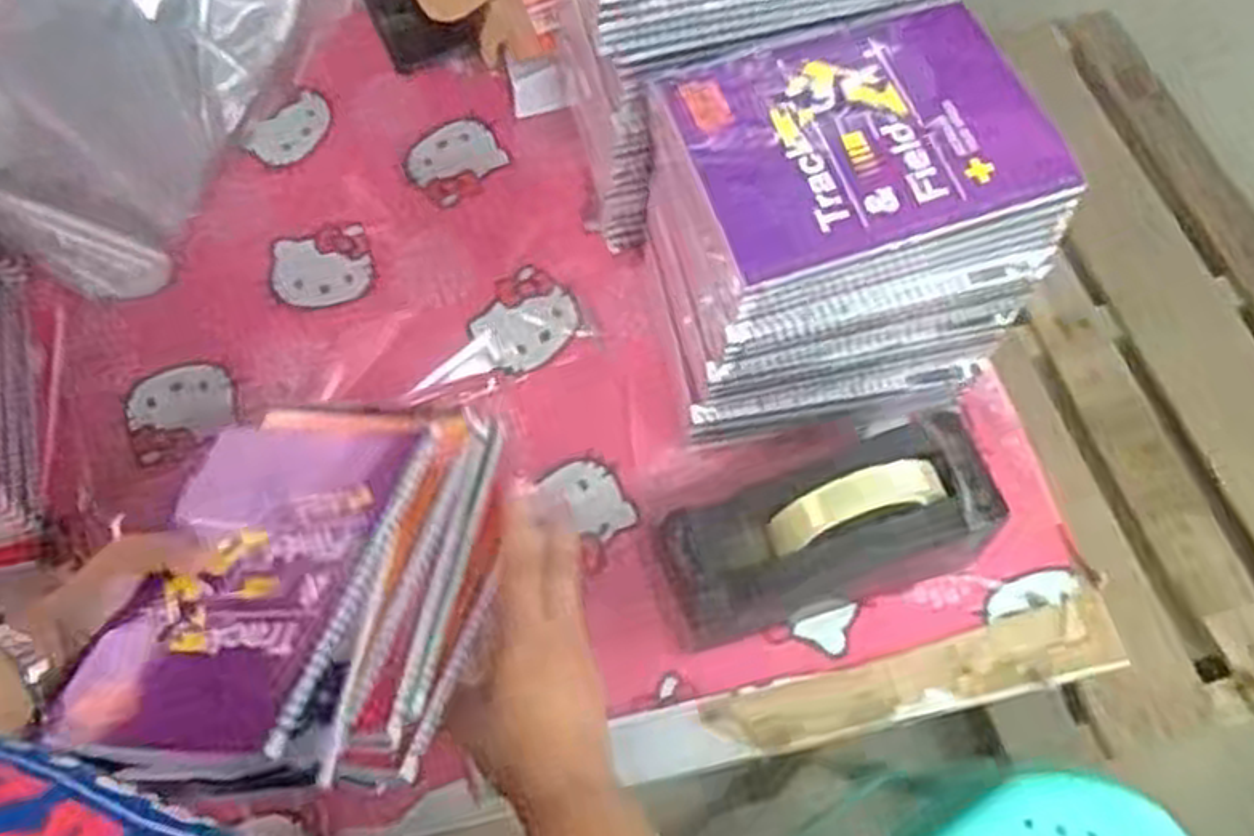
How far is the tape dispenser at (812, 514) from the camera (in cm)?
71.4
